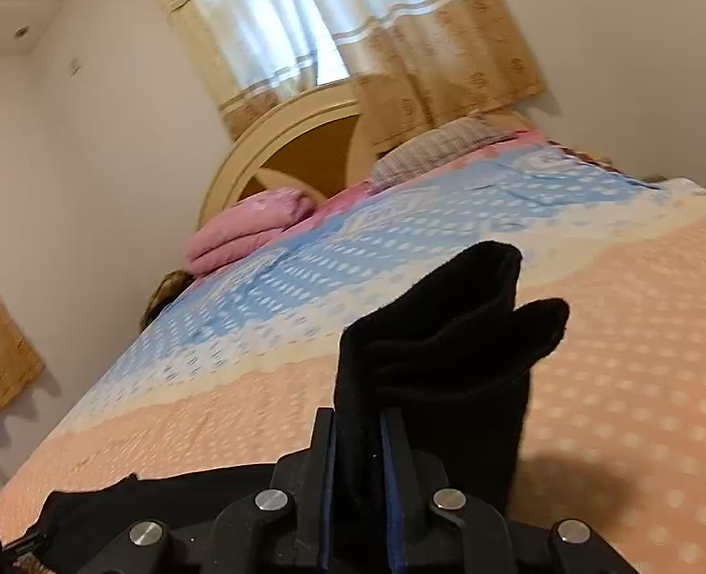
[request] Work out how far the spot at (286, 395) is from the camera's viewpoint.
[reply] approx. 49 cm
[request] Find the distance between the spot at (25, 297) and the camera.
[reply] approx. 163 cm
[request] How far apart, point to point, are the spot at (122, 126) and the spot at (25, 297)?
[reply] approx. 115 cm
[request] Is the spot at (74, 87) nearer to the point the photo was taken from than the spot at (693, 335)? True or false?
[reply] false
